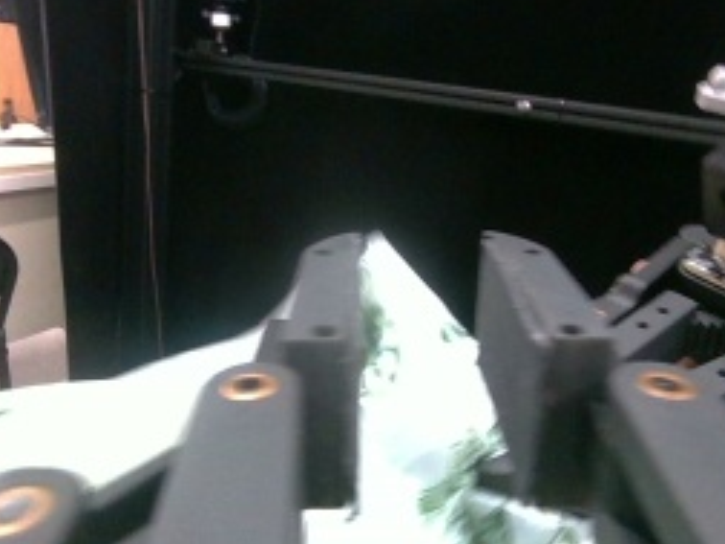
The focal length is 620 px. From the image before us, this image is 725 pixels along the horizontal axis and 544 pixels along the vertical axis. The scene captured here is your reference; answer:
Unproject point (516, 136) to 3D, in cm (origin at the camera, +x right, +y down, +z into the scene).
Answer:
(28.1, -24.8, 112.9)

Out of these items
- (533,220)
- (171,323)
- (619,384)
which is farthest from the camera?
(171,323)

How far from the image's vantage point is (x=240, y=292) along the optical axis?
4.995ft

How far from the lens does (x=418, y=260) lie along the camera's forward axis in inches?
50.57

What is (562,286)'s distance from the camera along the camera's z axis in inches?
3.50

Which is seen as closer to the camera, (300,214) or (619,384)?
(619,384)

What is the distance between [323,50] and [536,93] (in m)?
0.46

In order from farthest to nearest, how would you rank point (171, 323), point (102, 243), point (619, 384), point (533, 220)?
1. point (171, 323)
2. point (102, 243)
3. point (533, 220)
4. point (619, 384)

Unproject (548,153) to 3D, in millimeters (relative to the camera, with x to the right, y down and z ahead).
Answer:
(334, -213, 1111)

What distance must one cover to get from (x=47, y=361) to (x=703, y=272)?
1.94 metres

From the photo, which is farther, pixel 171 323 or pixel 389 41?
pixel 171 323

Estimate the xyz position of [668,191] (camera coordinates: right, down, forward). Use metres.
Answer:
(0.516, -0.137, 1.042)

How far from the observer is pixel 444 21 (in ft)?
3.78

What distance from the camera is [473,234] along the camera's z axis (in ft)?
3.99

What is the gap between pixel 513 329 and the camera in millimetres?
88

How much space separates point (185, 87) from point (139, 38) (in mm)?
162

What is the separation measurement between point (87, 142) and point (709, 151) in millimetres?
1179

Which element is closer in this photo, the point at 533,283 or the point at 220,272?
the point at 533,283

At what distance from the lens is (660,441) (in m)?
0.06

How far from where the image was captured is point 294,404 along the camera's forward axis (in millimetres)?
69

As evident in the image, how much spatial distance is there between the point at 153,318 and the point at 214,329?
15.0 cm

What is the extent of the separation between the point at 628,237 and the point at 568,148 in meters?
0.19

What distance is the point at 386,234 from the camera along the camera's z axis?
1307 mm
